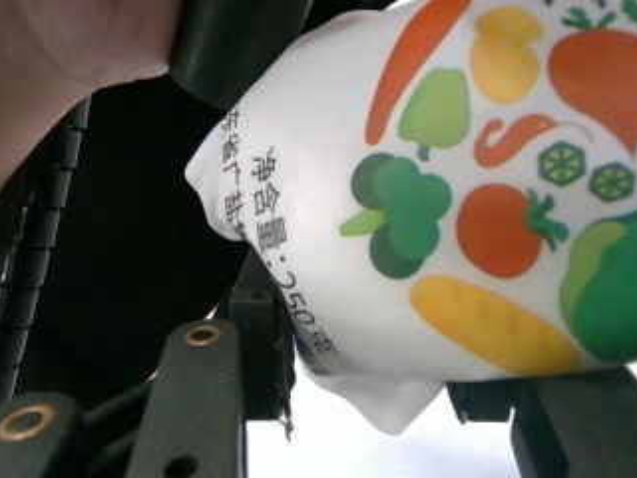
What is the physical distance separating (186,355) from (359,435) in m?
0.18

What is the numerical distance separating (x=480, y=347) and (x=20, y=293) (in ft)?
0.29

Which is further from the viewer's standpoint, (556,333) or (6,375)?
(6,375)

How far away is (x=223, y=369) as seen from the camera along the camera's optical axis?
0.06m

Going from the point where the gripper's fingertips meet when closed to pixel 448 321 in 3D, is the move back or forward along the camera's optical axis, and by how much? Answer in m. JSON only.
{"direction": "back", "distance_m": 0.054}

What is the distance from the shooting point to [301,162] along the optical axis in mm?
65

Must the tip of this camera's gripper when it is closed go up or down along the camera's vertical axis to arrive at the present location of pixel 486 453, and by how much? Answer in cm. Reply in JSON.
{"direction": "down", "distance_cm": 8.3}

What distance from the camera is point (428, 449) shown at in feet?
0.64

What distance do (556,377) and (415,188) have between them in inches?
1.29

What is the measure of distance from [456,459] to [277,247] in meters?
0.16

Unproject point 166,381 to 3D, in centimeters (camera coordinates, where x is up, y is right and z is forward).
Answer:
(-2.0, -2.1, 6.1)

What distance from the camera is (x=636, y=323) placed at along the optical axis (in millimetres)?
51

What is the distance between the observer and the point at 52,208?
0.09 m

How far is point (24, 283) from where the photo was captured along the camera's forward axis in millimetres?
89

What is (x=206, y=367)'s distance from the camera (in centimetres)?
6.3

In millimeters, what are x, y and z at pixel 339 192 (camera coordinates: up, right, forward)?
(7, 3, 61)

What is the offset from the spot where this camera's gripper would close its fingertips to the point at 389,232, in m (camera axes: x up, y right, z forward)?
(0.007, 0.000, -0.054)

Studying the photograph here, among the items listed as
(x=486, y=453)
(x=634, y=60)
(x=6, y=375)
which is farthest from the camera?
(x=486, y=453)

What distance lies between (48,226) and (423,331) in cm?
7.7

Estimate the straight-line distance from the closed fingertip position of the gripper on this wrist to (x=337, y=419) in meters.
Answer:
0.16

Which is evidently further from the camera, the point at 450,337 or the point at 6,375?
the point at 6,375

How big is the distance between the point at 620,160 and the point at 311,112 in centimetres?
4.0

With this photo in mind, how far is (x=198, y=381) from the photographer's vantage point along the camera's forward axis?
6.1 cm

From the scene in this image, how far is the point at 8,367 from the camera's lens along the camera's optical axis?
0.08m

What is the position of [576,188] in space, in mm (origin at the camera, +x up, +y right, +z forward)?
(6, 30, 50)

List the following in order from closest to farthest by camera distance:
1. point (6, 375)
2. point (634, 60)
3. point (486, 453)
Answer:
point (634, 60) < point (6, 375) < point (486, 453)

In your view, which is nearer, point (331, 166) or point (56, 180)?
point (331, 166)
